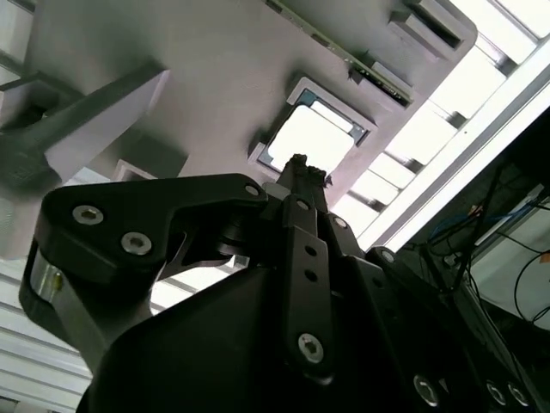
Of the spot at pixel (244, 310) and the spot at pixel (381, 219), the shallower in depth is the spot at pixel (244, 310).
The estimated depth of the spot at pixel (390, 241) from the camera is 27.8 centimeters.
The spot at pixel (216, 300) appears at a camera distance of 7.4 centimeters.
When the spot at pixel (209, 127) and the spot at pixel (147, 181) are compared by camera distance, the farther is the spot at pixel (209, 127).
Measured point to point, the spot at pixel (264, 129) and the spot at pixel (216, 300) are 16.5 centimeters apart.
The real-world distance between the spot at pixel (209, 127) and the spot at pixel (390, 241) is approximately 16.8 centimeters.
The distance from the spot at pixel (147, 181) to the spot at pixel (381, 219) is 21.2 centimeters.
